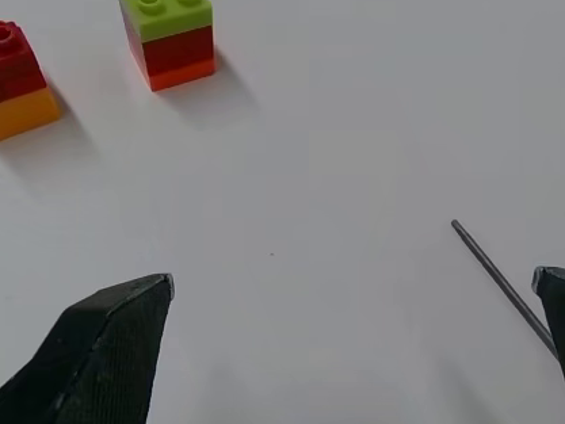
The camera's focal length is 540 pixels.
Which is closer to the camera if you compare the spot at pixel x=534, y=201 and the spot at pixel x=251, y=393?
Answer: spot at pixel x=251, y=393
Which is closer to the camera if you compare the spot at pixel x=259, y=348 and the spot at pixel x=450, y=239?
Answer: spot at pixel x=259, y=348
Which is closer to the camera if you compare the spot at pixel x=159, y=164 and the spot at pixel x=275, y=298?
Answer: spot at pixel x=275, y=298
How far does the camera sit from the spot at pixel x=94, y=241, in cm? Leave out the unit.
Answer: 20.1
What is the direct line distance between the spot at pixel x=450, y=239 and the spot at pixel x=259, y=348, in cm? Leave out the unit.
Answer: 8.8
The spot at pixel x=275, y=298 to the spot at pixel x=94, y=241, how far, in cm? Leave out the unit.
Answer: 7.1
